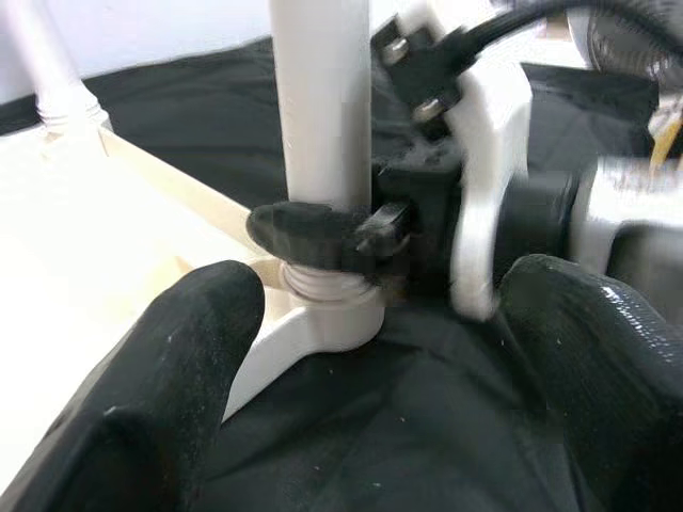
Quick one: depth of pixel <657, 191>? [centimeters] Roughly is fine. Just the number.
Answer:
12
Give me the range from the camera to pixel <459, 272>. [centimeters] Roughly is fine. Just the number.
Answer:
14
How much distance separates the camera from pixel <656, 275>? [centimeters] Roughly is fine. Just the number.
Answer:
11
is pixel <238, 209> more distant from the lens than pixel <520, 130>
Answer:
yes
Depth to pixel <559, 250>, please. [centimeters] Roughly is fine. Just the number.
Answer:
13
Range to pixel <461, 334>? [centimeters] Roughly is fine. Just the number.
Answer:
22
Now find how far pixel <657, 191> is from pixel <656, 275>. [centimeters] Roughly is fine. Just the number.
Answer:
2
